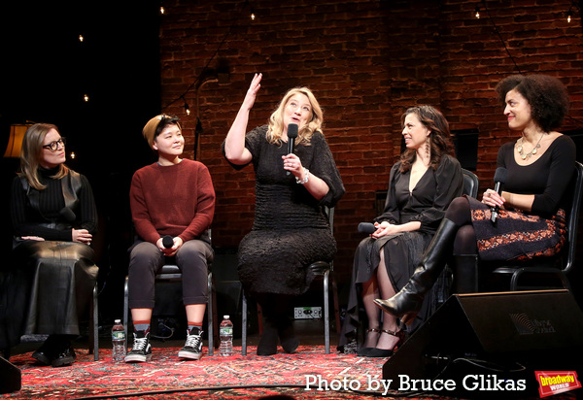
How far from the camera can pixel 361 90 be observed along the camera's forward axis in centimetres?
580

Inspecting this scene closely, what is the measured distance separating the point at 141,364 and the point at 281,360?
25.6 inches

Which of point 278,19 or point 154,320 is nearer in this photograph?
point 154,320

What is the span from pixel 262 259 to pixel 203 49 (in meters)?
3.36

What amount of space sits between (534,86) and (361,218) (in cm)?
287

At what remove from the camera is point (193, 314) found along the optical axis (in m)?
3.24

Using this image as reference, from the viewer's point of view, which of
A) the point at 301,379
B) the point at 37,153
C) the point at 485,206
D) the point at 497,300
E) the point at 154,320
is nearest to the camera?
the point at 497,300

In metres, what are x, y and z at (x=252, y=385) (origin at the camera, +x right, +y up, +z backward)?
(-0.14, -0.65, -2.28)

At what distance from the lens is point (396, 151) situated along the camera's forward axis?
5.70 m

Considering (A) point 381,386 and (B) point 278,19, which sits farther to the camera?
(B) point 278,19

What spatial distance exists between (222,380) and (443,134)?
5.83 ft

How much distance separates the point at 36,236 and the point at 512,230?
7.89 feet

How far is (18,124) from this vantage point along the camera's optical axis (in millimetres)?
5582

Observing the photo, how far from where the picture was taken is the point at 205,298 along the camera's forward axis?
10.8ft

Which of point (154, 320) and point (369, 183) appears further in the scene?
point (369, 183)

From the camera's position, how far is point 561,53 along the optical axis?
5.48 metres

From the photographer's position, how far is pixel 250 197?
5984 mm

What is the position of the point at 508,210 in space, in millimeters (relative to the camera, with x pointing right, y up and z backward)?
(1020, -48, -3064)

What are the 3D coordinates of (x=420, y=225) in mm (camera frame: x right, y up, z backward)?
(643, -129, -3262)

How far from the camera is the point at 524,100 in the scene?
313cm

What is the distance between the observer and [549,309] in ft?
6.71

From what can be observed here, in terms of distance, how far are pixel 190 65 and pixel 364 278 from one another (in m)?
3.58

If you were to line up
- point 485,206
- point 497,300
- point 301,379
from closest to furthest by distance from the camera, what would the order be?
point 497,300
point 301,379
point 485,206
